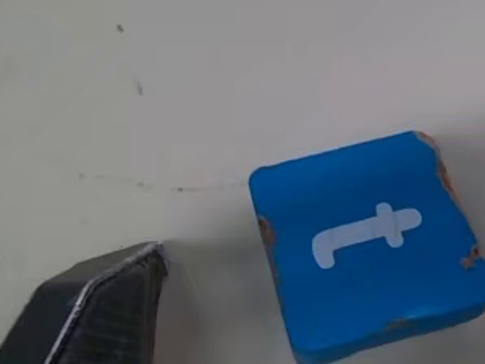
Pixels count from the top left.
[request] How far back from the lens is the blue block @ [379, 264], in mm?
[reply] Approximately 96 mm.
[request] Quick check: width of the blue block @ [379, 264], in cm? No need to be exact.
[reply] Approximately 3 cm.
